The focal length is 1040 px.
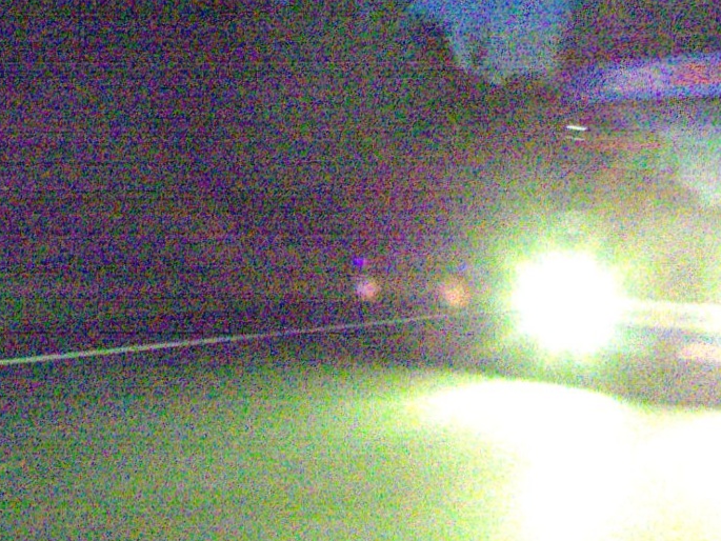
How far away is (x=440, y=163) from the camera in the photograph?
35.7m

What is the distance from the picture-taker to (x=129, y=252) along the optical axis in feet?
66.2

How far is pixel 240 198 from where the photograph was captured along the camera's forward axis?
25575 millimetres

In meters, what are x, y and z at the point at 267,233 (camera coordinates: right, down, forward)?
(-2.14, -0.81, 24.03)

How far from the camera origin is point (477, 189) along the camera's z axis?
32.3 m

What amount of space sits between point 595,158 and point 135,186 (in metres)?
14.3

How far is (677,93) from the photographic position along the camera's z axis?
991 centimetres

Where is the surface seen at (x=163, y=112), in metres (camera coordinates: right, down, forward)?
(-5.30, -4.13, 27.76)

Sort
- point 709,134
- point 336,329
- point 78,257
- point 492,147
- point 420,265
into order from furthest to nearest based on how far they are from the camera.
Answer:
point 492,147 → point 420,265 → point 78,257 → point 336,329 → point 709,134

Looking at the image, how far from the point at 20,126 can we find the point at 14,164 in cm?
272

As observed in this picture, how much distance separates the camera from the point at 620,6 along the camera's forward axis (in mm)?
10942

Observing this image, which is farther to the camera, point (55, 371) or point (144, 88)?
point (144, 88)

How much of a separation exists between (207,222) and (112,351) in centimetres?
1193

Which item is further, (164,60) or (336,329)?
(164,60)

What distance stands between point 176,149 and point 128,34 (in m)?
3.24

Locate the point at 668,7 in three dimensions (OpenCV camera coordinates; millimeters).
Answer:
(3270, -2772, 12227)

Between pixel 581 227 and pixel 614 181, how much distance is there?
1.29 m

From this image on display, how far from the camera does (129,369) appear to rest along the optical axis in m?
10.0

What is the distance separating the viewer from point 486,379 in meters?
10.2

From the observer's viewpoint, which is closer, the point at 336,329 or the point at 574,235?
the point at 574,235

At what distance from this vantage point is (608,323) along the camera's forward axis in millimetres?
10367

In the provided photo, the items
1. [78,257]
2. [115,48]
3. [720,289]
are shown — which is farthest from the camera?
[115,48]

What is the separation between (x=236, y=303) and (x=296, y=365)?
8515 millimetres
